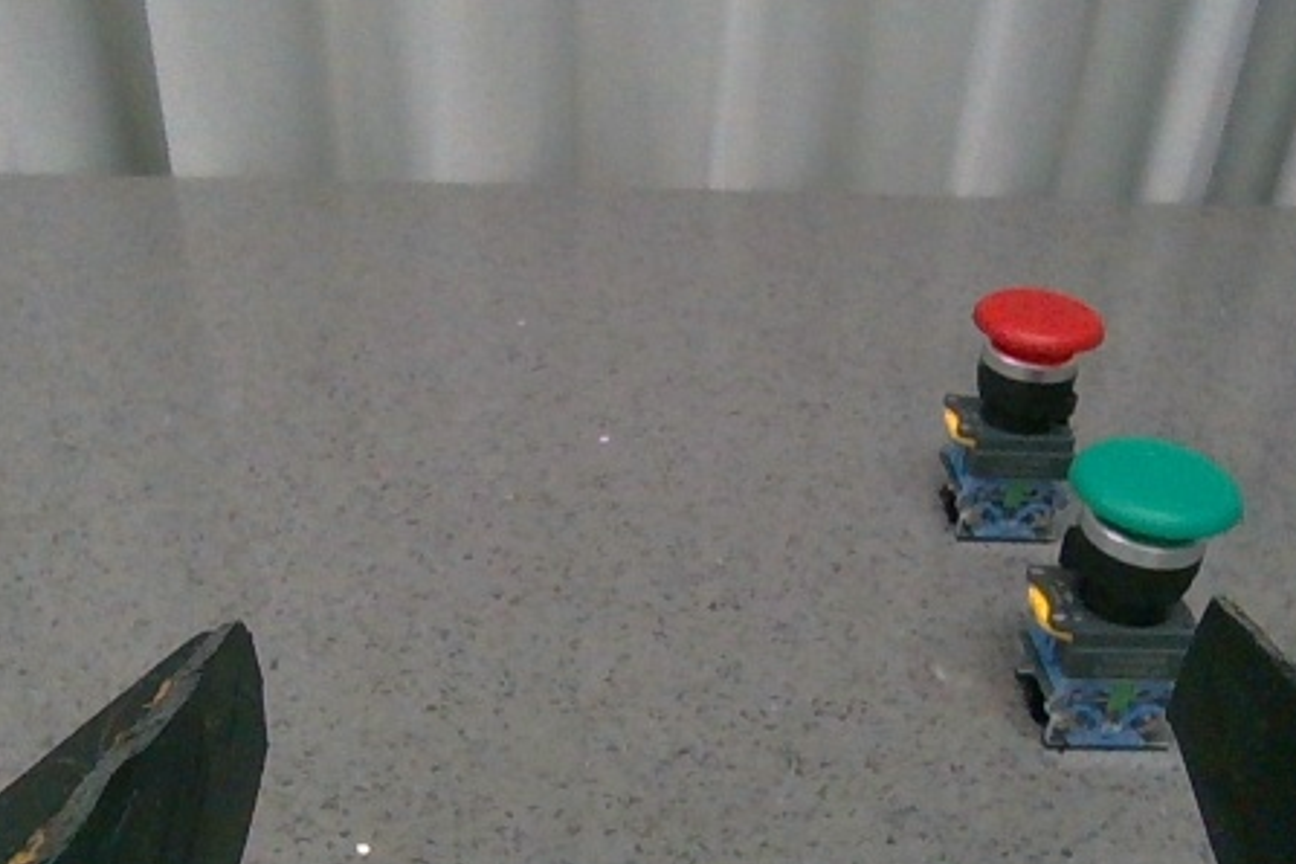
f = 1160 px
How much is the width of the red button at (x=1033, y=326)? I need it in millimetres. Roughly 36 mm.
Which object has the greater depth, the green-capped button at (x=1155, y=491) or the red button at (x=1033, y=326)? The farther one is the red button.
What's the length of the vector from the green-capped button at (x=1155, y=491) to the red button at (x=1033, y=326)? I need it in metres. About 0.087 m.
